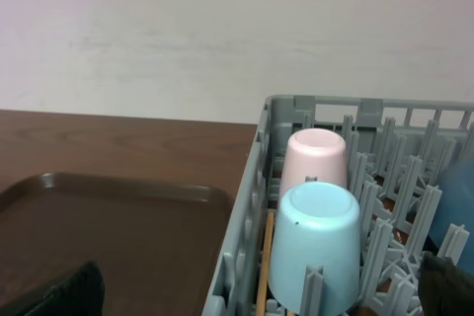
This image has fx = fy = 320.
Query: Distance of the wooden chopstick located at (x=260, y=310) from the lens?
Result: 25.1cm
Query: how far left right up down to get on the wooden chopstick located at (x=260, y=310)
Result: 0.4cm to the right, 13.4cm down
